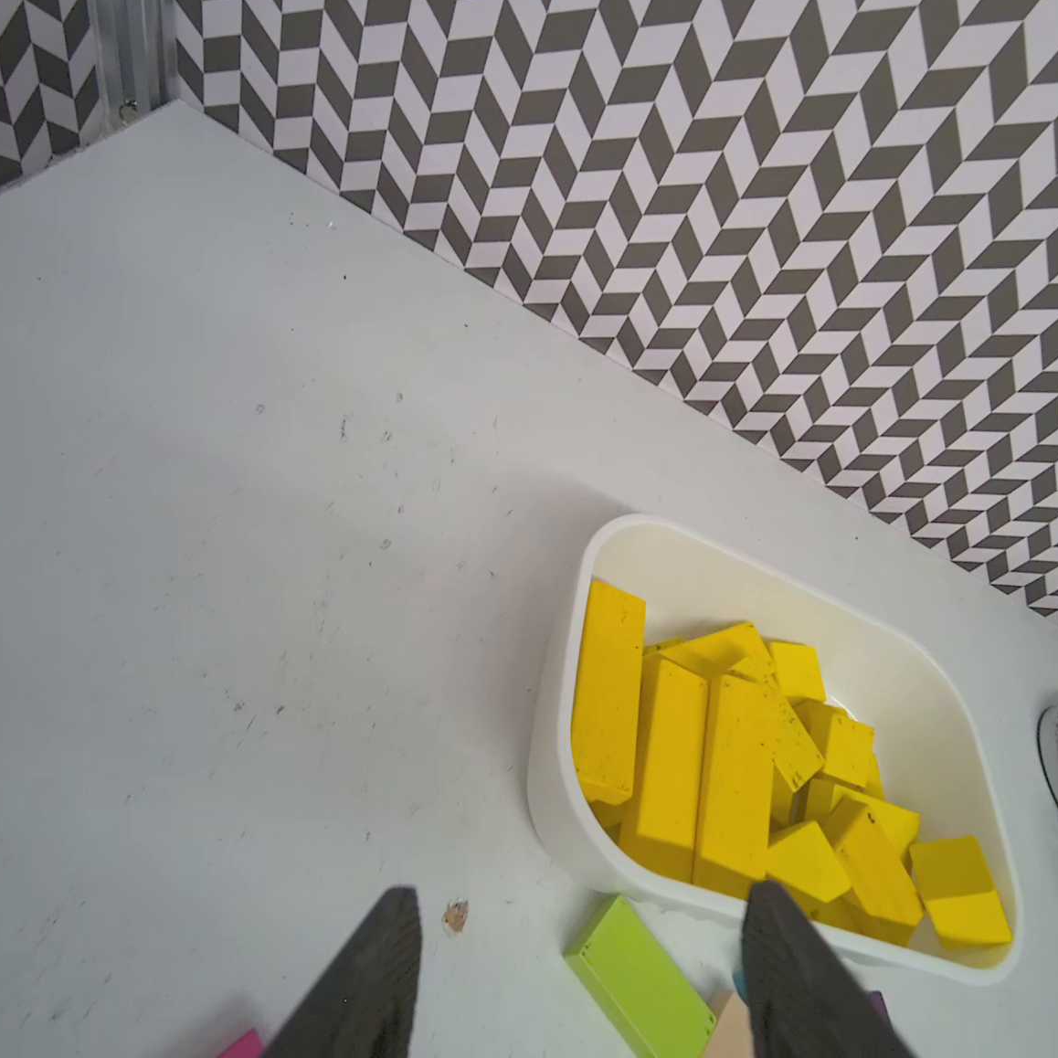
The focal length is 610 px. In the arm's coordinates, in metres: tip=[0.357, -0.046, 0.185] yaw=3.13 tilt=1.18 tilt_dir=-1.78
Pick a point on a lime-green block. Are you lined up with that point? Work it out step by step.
Lime-green block: at (639, 982)
Where the gripper would land if it went straight down: (341, 984)
Offset right in the image ≈ 0.116 m
Offset up in the image ≈ 0.003 m
Image right, in the arm's axes = (cos(yaw), sin(yaw)) = (cos(3.13), sin(3.13)) = (-1.000, 0.012)
Image up, in the arm's axes = (-sin(yaw), cos(yaw)) = (-0.012, -1.000)
Move = offset right × image right + offset up × image up = 0.116 × (-1.000, 0.012) + 0.003 × (-0.012, -1.000) = (-0.116, -0.002) m
Goal = tip + move = (0.357, -0.046) + (-0.116, -0.002) = (0.241, -0.048) m
Length of the move = √((-0.116)² + (-0.002)²) = 0.116 m
Lined up (within 0.02 m)? 0.116 ≥ 0.02, so no
